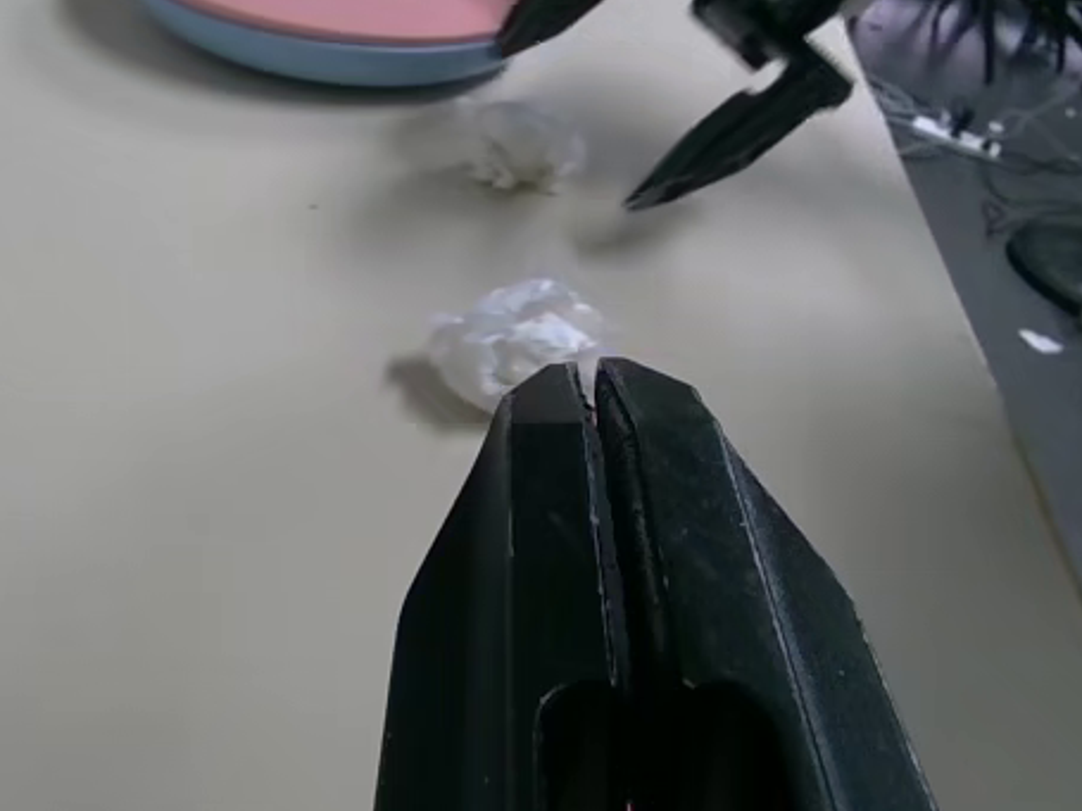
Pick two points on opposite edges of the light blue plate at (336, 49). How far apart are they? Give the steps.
Real size ~ 12.4 cm
Opposite edges: (147, 8), (470, 78)
Size in the image = sqrt((470 - 147)**2 + (78 - 8)**2) = 330 px
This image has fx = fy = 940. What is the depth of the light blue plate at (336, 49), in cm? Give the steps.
Distance = focal length * real size / size in the image = 940 * 12.4 / 330 = 35.3 cm
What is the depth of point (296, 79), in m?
0.37
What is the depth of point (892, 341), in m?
0.31
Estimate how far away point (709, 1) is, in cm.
30.4
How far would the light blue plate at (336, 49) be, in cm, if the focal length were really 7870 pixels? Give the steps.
Distance = focal length * real size / size in the image = 7870 * 12.4 / 330 = 295.7 cm
